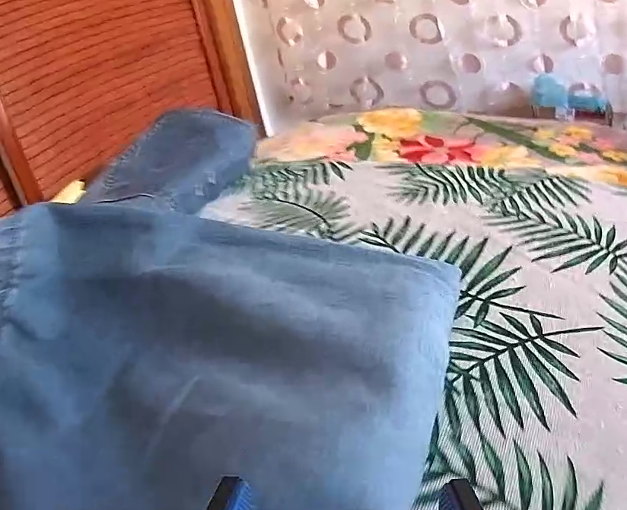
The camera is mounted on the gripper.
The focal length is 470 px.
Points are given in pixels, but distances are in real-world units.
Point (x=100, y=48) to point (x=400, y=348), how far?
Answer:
About 104.9 centimeters apart.
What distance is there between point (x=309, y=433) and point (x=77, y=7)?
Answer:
Just about 107.6 centimeters.
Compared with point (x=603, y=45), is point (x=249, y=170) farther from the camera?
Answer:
No
